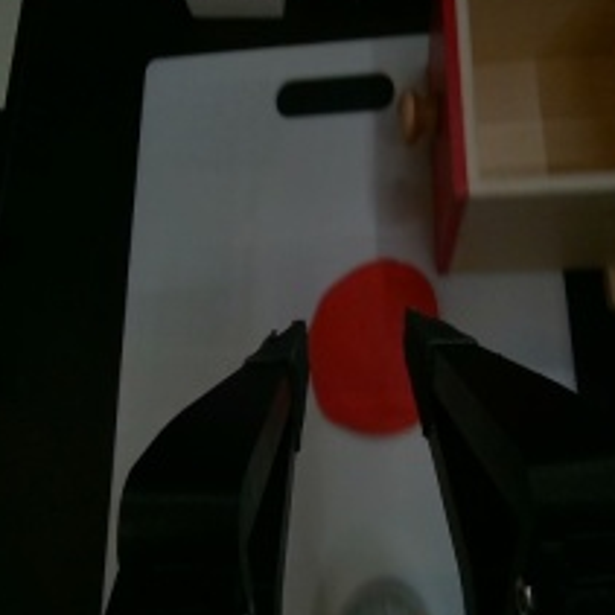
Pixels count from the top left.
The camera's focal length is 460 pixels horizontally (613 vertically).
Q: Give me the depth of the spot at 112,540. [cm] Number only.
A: 27.4
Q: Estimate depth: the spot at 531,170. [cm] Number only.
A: 27.2
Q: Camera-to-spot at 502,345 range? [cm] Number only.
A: 26.0
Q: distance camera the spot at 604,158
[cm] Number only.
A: 26.7
